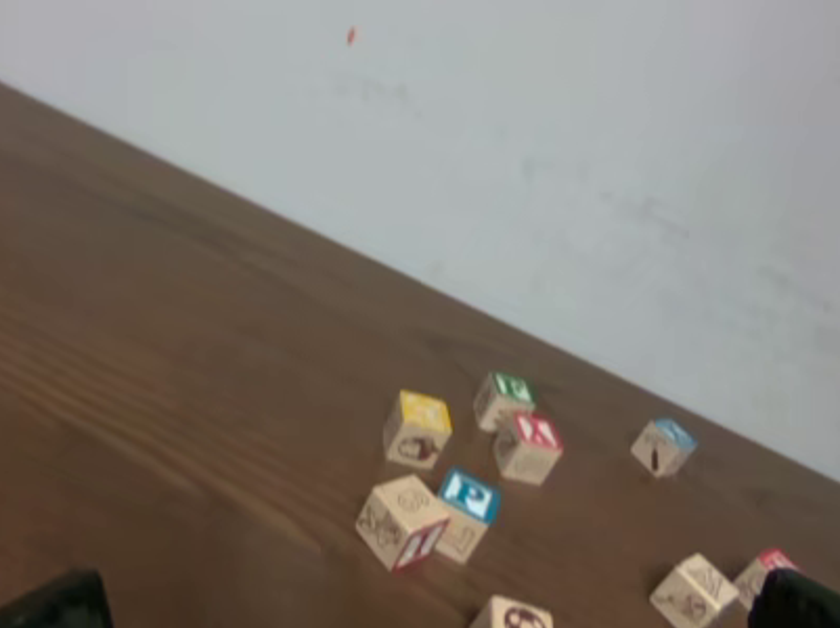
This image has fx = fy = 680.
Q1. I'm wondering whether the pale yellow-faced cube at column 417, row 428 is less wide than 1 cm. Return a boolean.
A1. False

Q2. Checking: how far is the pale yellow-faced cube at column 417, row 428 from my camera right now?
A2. 38.8 cm

